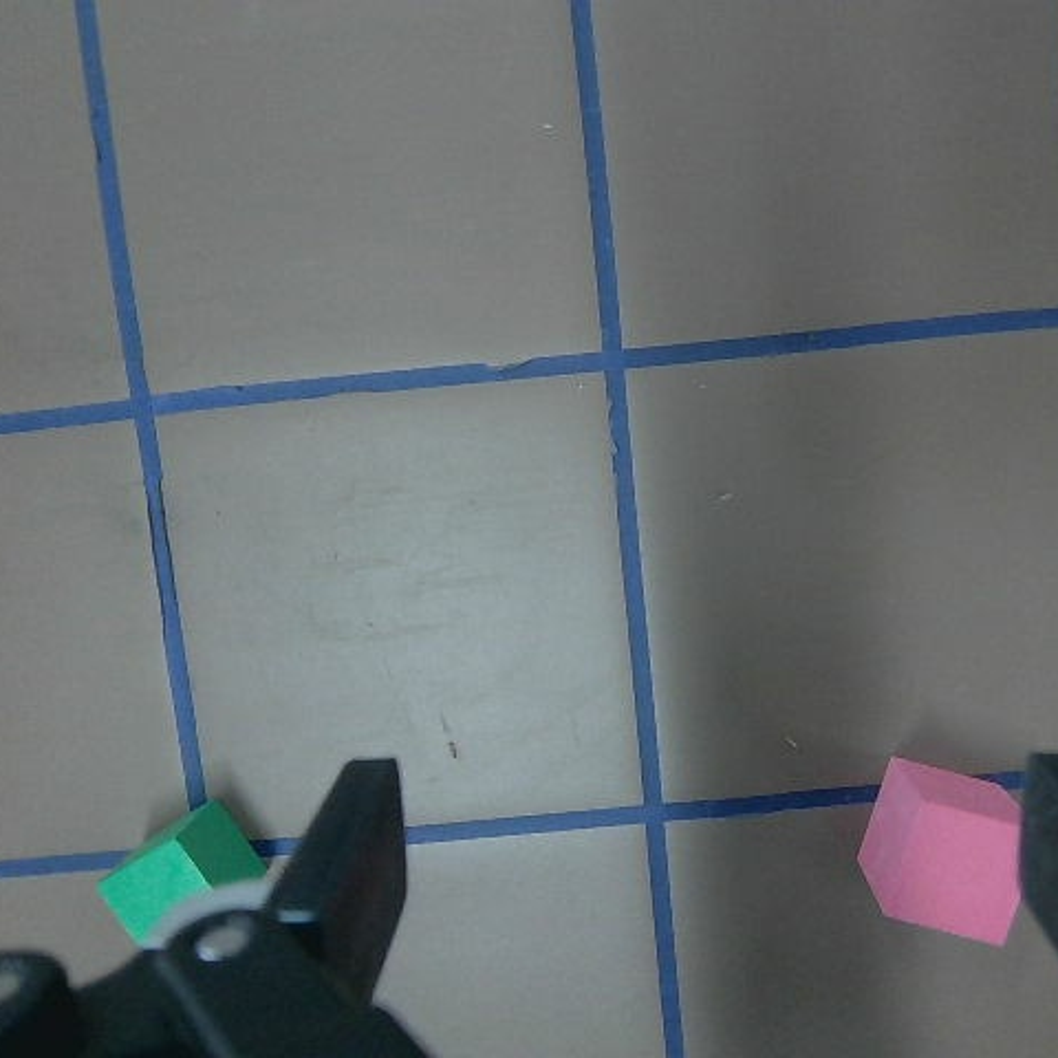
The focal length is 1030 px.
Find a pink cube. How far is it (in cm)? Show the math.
Pixel: (944, 827)
Edges: (926, 924), (966, 775)
Apparent span = √((966 - 926)² + (924 - 775)²) = 154 px
Physical span ≈ 7.5 cm
Distance from the camera = focal length × physical span / apparent span = 1030 × 7.5 / 154 = 50.2 cm
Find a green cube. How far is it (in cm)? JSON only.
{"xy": [201, 854], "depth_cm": 50.3}
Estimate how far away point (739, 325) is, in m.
0.51
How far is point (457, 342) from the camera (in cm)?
50.8
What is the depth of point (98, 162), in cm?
49.9
